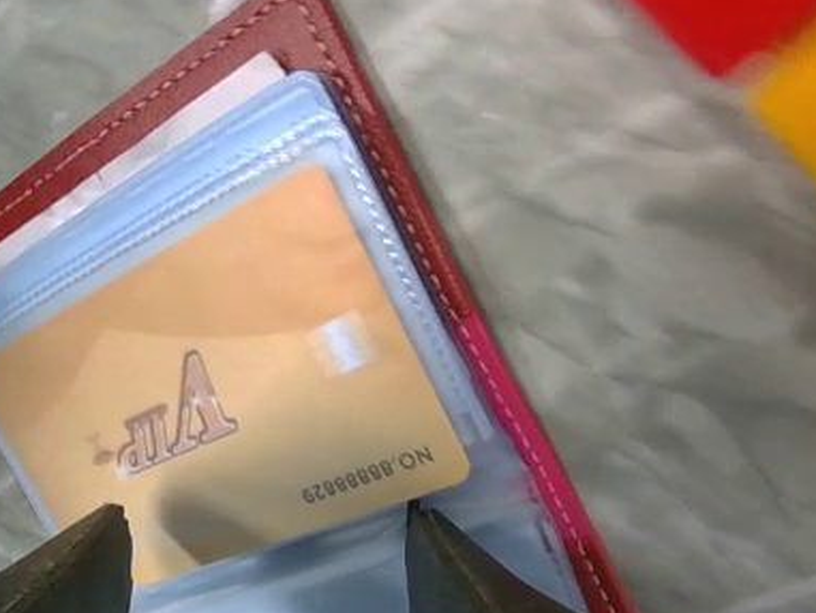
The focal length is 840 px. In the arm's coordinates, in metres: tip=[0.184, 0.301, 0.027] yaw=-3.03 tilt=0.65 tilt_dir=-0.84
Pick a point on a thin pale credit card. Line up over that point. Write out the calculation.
Thin pale credit card: at (240, 395)
Spot straight below the gripper: (268, 526)
Offset right in the picture ≈ -0.004 m
Offset up in the picture ≈ 0.024 m
Picture right, in the arm's axes = (cos(yaw), sin(yaw)) = (cos(-3.03), sin(-3.03)) = (-0.994, -0.111)
Picture up, in the arm's axes = (-sin(yaw), cos(yaw)) = (0.111, -0.994)
Move = offset right * picture right + offset up * picture up = -0.004 * (-0.994, -0.111) + 0.024 * (0.111, -0.994) = (0.007, -0.023) m
Target = tip + move = (0.184, 0.301) + (0.007, -0.023) = (0.191, 0.278) m
Length of the move = sqrt(0.007^2 + (-0.023)^2) = 0.024 m
Already lined up (within 0.02 m)? 0.024 >= 0.02, so no
